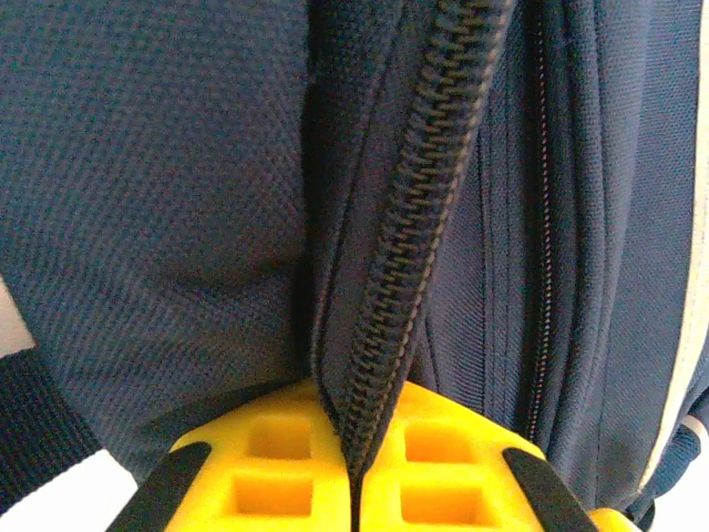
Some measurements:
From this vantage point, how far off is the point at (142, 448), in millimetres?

Estimated at 68 mm.

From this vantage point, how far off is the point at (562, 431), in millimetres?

Estimated at 112 mm.

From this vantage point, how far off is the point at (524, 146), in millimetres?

Estimated at 84 mm.

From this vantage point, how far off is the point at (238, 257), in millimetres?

Estimated at 55 mm.

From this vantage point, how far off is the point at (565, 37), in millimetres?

Estimated at 76 mm.

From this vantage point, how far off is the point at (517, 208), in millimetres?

Estimated at 88 mm.

